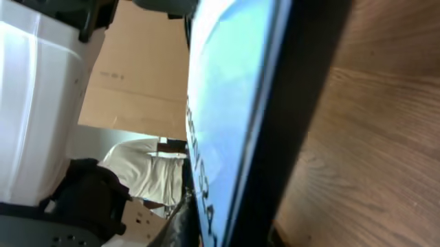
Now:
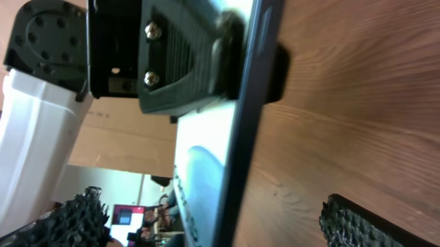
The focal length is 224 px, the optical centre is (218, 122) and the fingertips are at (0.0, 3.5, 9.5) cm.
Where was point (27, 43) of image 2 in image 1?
out of view
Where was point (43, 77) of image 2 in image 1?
[36, 7]
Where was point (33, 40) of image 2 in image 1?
out of view
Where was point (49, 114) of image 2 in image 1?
[50, 59]
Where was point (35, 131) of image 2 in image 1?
[36, 79]
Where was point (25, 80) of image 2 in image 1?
[16, 12]
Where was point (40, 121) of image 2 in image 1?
[41, 66]
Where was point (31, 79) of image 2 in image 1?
[22, 11]
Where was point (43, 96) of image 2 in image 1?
[40, 33]
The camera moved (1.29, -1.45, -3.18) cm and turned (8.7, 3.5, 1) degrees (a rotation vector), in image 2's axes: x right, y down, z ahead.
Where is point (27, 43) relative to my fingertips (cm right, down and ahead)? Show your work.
In image 1: out of view, so can't triangulate
Depth by eye ~ 16.9 cm
Right of the camera ~ -14.6 cm
Down from the camera ~ -6.1 cm
Offset = (right, down, depth) - fingertips = (-14.6, -6.1, 16.9) - (0.0, 3.5, 9.5) = (-14.6, -9.6, 7.4) cm
Would closing now pinch that exact spot? no
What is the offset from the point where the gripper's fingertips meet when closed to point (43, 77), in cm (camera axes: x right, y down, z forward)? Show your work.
In image 1: (36, 7)
Lens distortion: small
Without the rotation = (36, 7) rotated by (-8.7, -3.5, -1) degrees = (23, 46)
Parallax in y = 46 - 77 = -31 px
Pixels from centre = 46 - 122 = -76 px
Depth = (focal length * move down - pixels from centre * move ahead) / parallax = (224 * (-1.45) - (-76) * (-3.18)) / (-31) = (-324.8 - 241.68) / (-31) = -566.48 / (-31) = 18.3 cm
Right of the camera ~ -14.5 cm
Down from the camera ~ -3.8 cm
Offset = (right, down, depth) - fingertips = (-14.5, -3.8, 18.3) - (0.0, 3.5, 9.5) = (-14.5, -7.3, 8.8) cm
Would closing now pinch that exact spot? no
